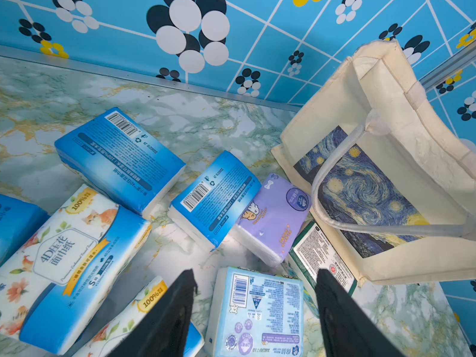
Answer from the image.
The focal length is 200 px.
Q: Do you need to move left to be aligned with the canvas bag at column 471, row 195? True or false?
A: false
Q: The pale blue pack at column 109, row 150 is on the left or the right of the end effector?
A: left
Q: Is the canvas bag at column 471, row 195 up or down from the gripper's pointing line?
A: down
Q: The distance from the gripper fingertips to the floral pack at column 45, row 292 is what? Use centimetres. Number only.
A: 23
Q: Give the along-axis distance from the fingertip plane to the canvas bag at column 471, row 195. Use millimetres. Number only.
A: 222
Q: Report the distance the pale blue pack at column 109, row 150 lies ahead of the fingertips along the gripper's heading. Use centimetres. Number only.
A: 19
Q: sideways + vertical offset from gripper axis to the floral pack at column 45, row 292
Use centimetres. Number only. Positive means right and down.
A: (-20, 10)
